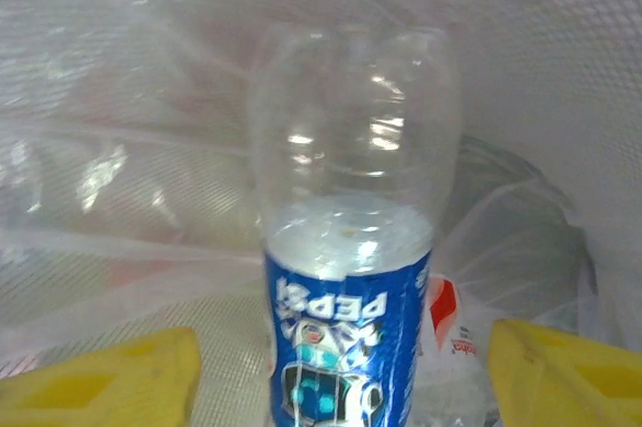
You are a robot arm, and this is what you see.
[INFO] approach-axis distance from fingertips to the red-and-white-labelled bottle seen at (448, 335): 3.7 in
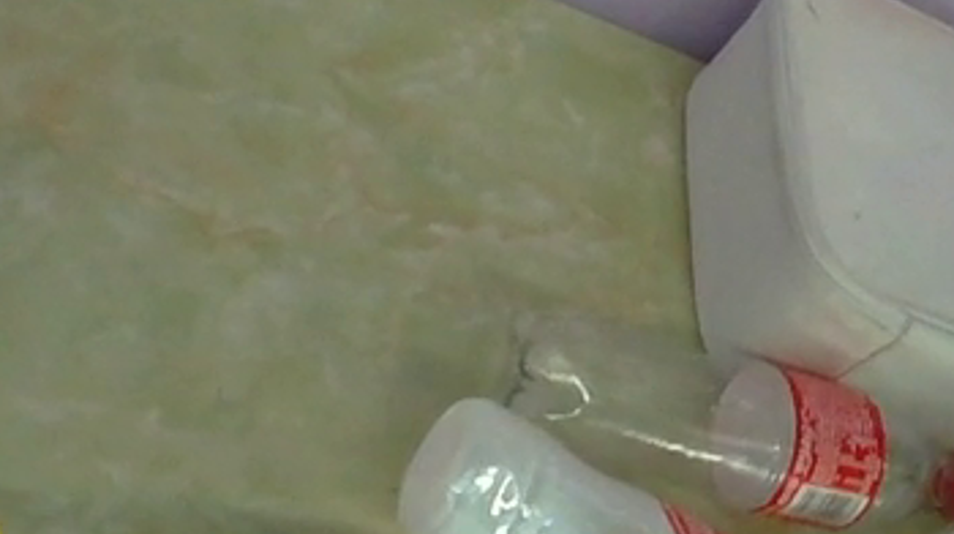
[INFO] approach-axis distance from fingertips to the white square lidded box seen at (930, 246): 13.4 in
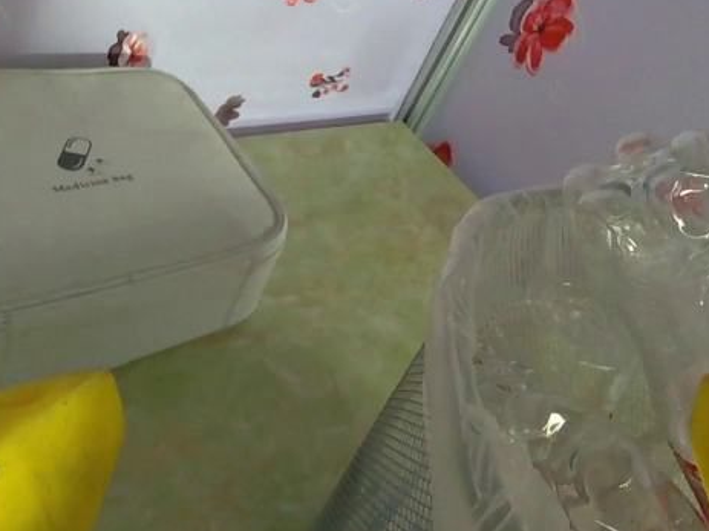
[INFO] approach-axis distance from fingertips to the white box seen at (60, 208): 9.9 in
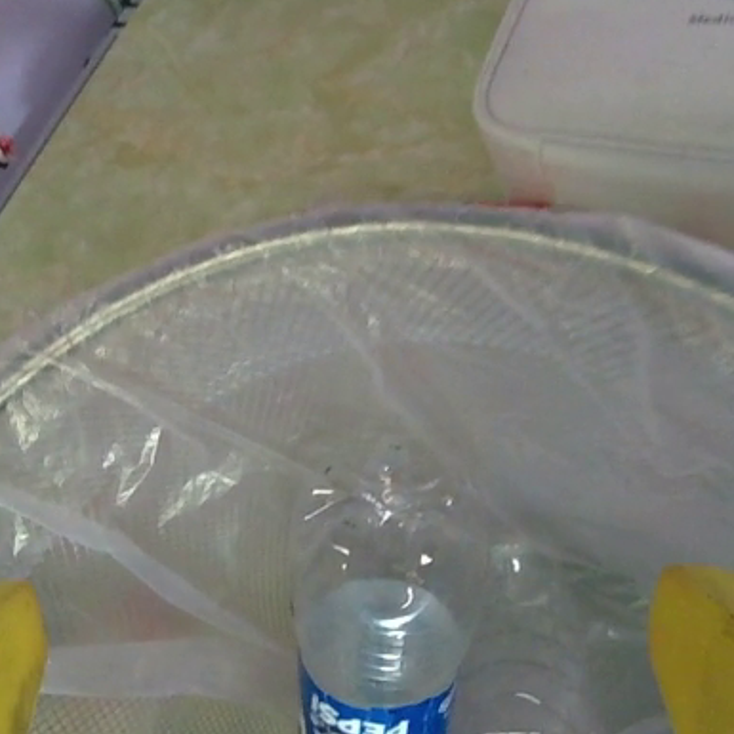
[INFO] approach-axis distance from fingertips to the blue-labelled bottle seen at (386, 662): 4.1 in
